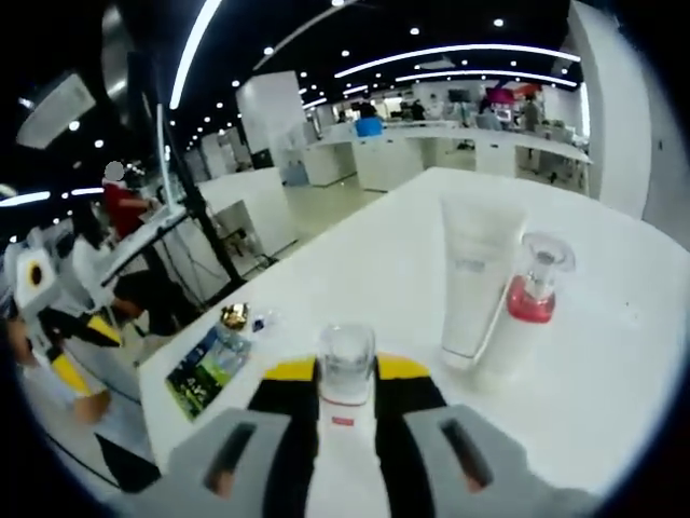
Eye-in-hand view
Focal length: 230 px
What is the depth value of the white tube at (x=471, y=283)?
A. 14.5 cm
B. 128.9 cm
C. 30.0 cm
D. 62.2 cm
A. 14.5 cm
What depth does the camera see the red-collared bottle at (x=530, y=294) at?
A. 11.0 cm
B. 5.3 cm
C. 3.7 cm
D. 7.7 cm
A. 11.0 cm
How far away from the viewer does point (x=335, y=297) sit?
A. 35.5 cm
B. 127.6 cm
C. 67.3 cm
A. 35.5 cm
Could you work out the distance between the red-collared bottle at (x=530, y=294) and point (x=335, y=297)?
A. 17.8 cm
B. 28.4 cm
B. 28.4 cm
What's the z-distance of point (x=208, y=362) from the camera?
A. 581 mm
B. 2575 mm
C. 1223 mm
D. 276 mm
D. 276 mm
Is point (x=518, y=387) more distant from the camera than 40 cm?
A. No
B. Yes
A. No
